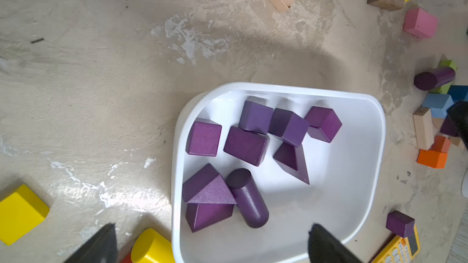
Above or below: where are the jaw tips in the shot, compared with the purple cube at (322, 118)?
below

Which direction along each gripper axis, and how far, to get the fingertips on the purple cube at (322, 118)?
13.1 centimeters to the right, then 2.4 centimeters down, then 15.7 centimeters forward

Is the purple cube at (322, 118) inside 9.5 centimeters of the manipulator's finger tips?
no

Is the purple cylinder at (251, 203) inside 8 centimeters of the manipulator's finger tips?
no

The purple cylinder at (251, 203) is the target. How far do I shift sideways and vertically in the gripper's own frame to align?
4.0 centimeters to the right, then 8.7 centimeters down

